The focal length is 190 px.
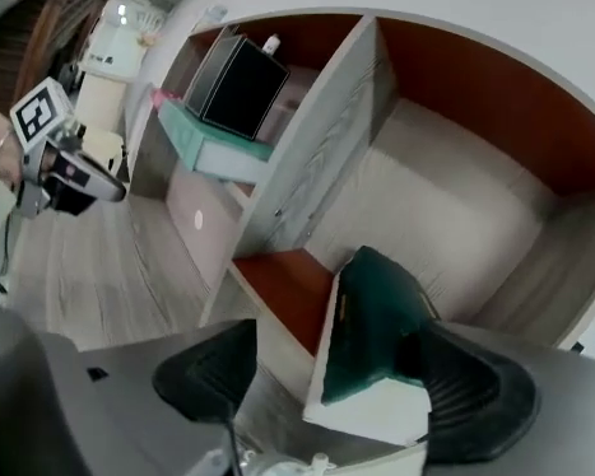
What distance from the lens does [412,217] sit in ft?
0.671

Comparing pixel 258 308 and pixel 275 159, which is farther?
pixel 258 308

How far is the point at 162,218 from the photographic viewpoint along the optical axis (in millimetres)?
591

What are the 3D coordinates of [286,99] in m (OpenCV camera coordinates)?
(-0.030, -0.259, 0.317)

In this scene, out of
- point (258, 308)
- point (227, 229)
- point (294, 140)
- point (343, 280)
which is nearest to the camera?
point (294, 140)

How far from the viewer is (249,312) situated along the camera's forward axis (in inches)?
12.74

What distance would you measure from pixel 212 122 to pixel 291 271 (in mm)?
208

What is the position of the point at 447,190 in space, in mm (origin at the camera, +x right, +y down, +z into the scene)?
(172, -55, 177)

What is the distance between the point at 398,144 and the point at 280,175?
161 mm

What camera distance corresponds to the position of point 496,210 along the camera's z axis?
0.473 ft

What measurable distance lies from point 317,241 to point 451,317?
20.9 centimetres

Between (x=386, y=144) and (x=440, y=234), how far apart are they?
5.31 inches

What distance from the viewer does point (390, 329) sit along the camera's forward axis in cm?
9.1

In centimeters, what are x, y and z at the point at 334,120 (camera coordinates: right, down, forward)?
(3.2, -11.1, 16.1)

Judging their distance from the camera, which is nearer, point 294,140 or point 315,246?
point 294,140

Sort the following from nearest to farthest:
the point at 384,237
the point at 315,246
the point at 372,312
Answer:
1. the point at 372,312
2. the point at 384,237
3. the point at 315,246

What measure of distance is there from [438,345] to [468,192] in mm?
200

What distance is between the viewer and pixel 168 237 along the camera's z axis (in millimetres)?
545

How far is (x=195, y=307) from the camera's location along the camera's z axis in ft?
1.370

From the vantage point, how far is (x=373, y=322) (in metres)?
0.097

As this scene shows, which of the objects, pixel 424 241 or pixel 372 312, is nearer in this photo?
pixel 372 312

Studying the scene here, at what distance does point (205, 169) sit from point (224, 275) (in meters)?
0.110

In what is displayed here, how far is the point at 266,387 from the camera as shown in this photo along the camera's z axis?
336 millimetres
